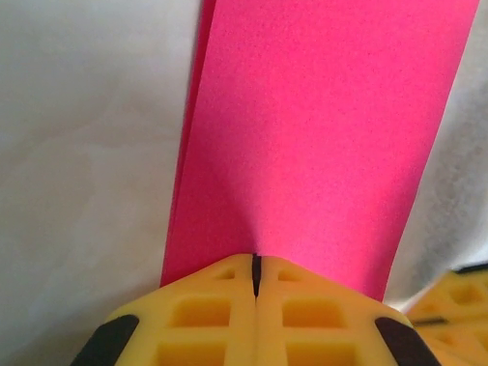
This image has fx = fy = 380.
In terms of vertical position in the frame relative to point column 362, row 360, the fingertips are further up.
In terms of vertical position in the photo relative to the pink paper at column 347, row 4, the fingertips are further down.
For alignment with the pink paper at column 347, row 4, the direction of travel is right.
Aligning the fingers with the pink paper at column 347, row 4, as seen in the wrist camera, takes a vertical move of 0.061 m up.
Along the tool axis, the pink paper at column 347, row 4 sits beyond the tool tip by 0.027 m.
